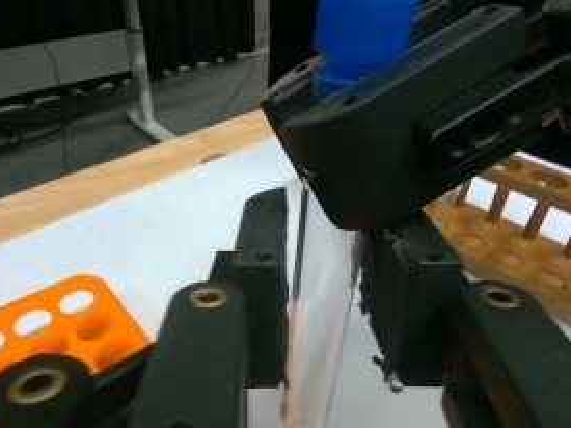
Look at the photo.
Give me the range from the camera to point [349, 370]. 26.7 centimetres.
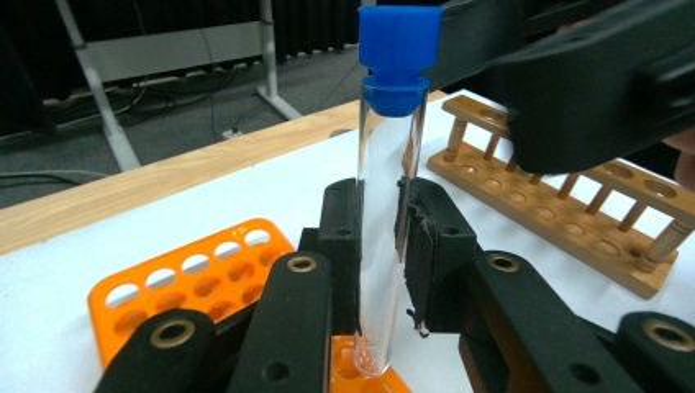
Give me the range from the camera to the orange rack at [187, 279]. 22.7 centimetres.
